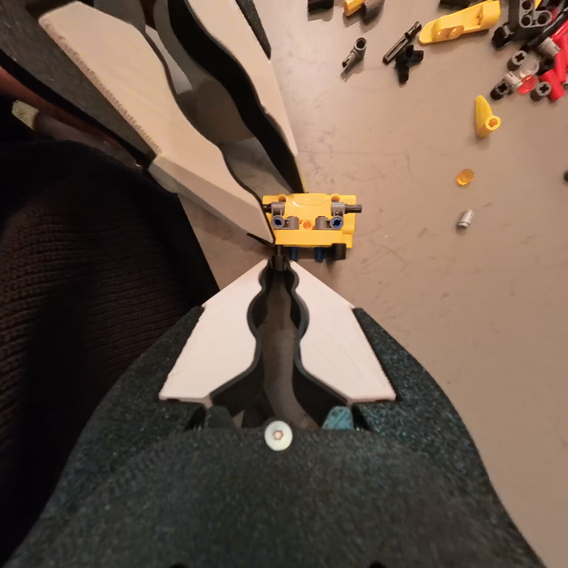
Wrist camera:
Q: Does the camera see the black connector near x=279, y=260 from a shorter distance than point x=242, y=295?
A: Nope.
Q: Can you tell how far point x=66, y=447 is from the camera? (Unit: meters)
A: 0.14 m.
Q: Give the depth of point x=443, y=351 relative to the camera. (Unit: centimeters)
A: 15 cm.
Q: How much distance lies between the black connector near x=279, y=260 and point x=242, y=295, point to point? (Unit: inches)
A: 2 in.
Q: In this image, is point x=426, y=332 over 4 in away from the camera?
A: Yep.
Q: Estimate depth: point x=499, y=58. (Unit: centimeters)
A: 14 cm.
